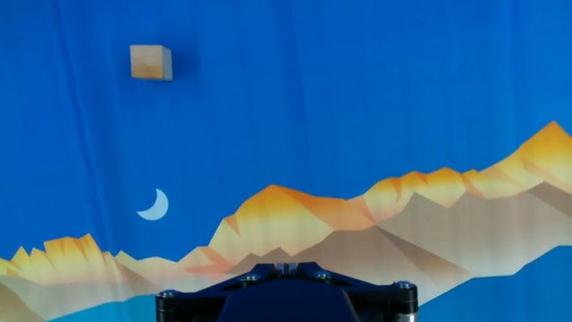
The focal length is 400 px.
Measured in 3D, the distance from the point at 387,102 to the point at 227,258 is 24 centimeters.
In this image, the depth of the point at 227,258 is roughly 45 centimeters.
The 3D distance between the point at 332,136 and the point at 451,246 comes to 17 centimeters.
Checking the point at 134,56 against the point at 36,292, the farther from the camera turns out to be the point at 36,292.
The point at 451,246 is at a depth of 43 centimeters.
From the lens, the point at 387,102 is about 42 centimeters away.
